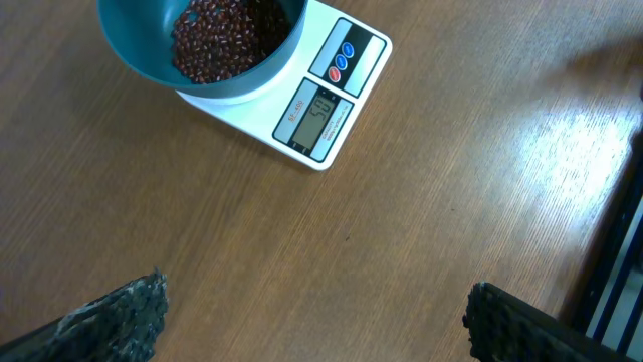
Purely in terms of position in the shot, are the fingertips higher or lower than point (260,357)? Higher
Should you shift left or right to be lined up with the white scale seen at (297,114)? Left
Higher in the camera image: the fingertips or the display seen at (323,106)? The display seen at (323,106)
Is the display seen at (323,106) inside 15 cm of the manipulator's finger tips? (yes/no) No
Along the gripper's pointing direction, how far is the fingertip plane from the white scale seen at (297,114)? Roughly 24.1 cm
